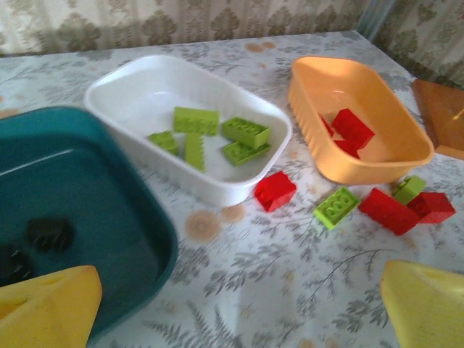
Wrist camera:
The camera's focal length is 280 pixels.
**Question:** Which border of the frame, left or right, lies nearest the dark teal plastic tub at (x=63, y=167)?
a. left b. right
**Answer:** a.

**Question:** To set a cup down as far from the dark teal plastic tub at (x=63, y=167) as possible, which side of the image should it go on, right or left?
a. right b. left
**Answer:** a.

